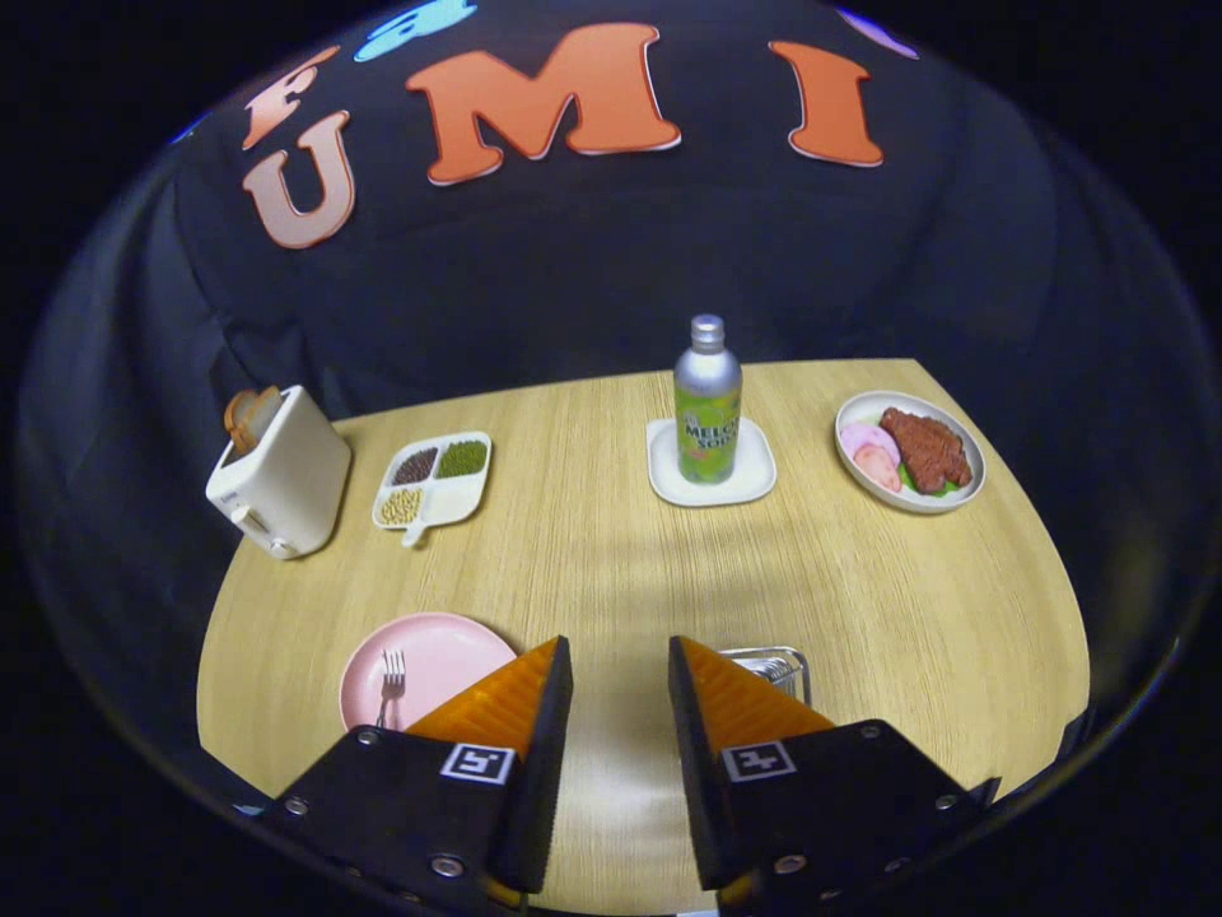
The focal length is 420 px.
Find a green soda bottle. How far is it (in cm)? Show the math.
Position in the image: (708, 377)
Endpoints: (676, 398), (740, 398)
Apparent size = 740 - 676 = 64 px
True size ~ 5.5 cm
Distance = focal length * true size / apparent size = 420 * 5.5 / 64 = 36.1 cm
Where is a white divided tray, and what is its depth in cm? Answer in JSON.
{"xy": [448, 504], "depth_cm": 45.9}
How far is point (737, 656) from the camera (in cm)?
30.4
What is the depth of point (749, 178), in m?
0.397
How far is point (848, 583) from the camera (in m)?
0.328
